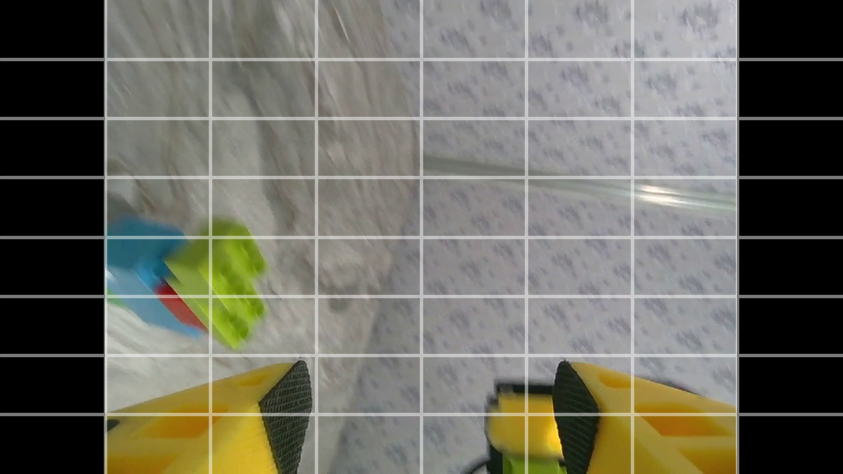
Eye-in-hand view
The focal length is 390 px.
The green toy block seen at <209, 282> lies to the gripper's left.
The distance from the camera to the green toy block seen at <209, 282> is 167 millimetres.
